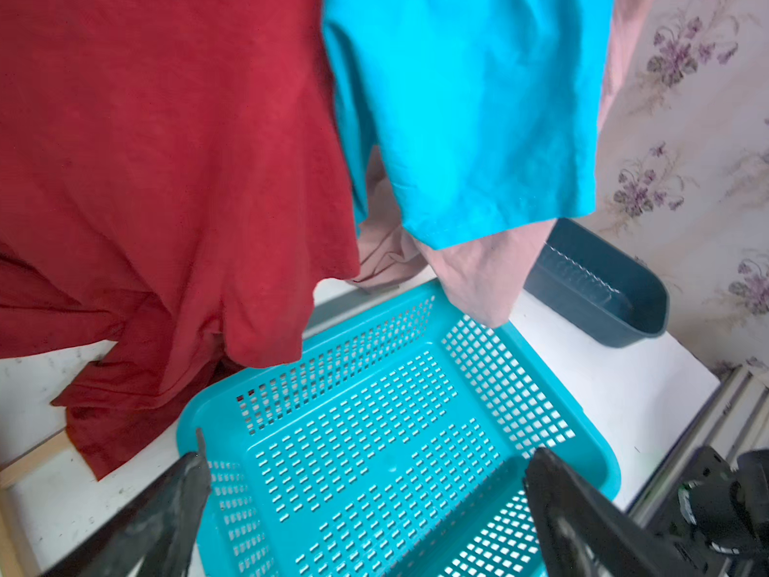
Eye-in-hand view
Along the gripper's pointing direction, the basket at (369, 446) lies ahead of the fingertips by 20 cm.
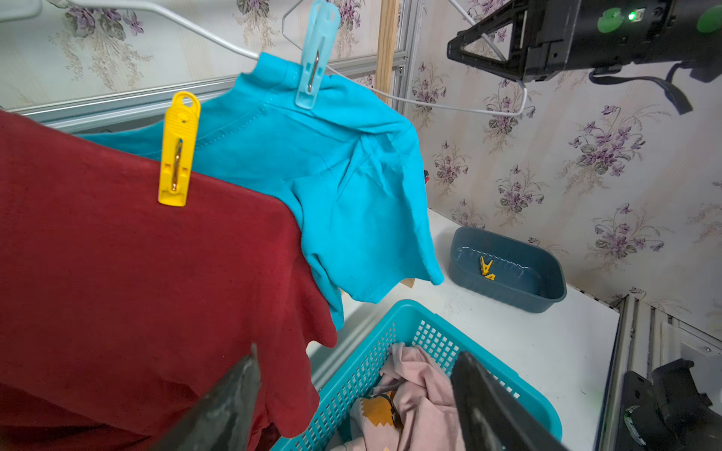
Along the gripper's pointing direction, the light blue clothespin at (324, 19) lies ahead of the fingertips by 11 cm.
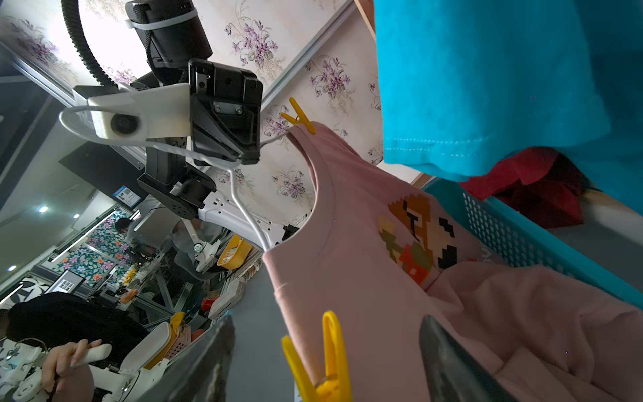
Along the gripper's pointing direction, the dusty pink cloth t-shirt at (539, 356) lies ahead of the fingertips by 6 cm.
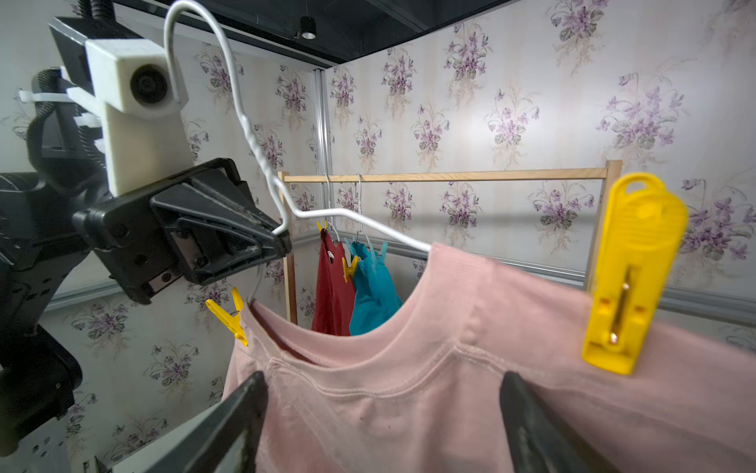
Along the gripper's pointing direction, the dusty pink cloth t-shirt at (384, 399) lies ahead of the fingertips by 2 cm.
